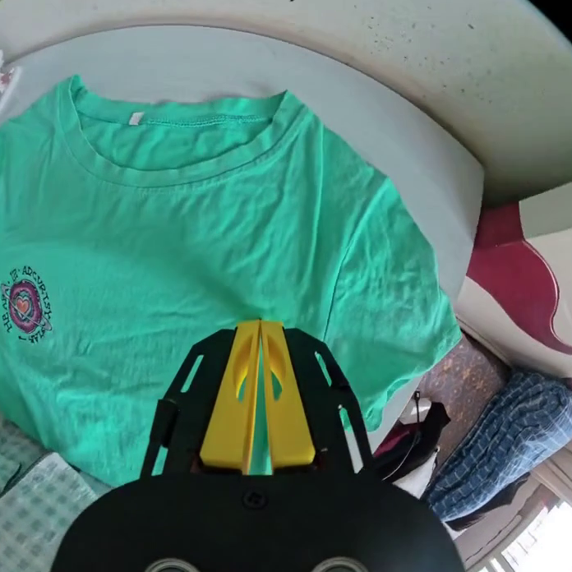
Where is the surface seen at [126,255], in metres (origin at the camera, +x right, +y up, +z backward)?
(-0.126, 0.029, -0.156)

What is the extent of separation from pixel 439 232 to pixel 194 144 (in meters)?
0.248

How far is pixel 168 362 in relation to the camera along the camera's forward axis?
16.8 centimetres

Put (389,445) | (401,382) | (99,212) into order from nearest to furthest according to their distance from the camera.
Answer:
(99,212), (401,382), (389,445)

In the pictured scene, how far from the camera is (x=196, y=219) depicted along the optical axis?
0.541 feet

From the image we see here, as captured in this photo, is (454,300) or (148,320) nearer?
(148,320)

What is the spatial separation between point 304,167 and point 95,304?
21.0cm

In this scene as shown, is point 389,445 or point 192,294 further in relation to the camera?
point 389,445

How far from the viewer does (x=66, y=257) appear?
0.143 meters

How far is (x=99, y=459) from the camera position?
16.0cm

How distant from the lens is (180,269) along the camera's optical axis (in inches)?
6.51

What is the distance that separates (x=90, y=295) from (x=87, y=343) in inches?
1.77

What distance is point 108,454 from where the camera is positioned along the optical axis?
162 millimetres

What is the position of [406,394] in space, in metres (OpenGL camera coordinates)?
(0.142, -0.117, -0.226)

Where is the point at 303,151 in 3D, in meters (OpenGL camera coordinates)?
(0.017, 0.113, -0.178)

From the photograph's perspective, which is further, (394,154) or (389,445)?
(389,445)

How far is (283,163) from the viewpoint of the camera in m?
0.176

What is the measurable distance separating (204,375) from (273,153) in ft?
0.572

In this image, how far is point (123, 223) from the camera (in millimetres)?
153

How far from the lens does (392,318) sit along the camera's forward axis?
205 mm

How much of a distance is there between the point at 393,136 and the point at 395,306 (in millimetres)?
171

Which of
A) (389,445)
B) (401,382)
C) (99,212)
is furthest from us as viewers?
(389,445)

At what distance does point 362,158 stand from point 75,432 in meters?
0.415
